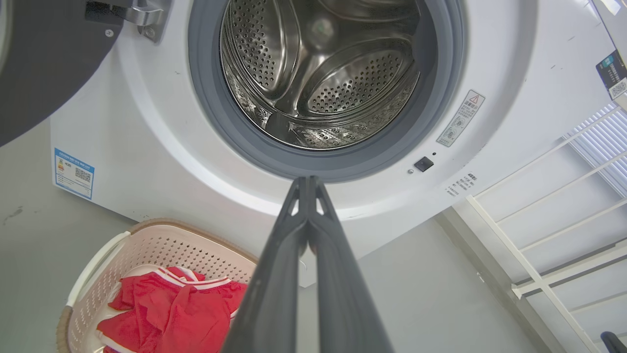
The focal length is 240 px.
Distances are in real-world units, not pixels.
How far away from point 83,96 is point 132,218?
27.9 centimetres

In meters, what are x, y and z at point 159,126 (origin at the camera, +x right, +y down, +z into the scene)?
(-0.225, -0.064, 0.351)

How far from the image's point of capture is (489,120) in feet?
1.026

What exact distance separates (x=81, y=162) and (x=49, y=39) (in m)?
0.275

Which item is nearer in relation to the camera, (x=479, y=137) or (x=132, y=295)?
(x=479, y=137)

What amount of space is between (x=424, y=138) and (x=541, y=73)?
0.147 m

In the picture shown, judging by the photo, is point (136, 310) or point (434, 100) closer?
point (434, 100)

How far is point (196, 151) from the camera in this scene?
38.6 centimetres

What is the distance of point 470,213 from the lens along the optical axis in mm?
1717

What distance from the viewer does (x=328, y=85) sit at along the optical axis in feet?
2.253

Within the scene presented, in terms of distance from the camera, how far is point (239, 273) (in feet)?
1.579

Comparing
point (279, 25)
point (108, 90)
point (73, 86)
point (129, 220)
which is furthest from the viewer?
point (279, 25)

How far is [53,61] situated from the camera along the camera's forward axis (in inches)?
8.29

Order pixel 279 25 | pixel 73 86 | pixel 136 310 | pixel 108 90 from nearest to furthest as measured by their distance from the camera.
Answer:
pixel 73 86
pixel 108 90
pixel 136 310
pixel 279 25

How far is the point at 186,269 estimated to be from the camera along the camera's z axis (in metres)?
0.477

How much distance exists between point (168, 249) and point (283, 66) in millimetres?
522

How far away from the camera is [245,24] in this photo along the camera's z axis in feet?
1.984

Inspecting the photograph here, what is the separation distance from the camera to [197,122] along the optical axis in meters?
0.354

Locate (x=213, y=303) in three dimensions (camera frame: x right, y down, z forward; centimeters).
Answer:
(-17.4, 23.7, 42.1)

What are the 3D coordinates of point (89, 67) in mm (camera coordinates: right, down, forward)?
(-234, -108, 242)

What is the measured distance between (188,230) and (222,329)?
179mm

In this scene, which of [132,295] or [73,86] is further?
[132,295]

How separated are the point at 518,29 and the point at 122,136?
528 millimetres
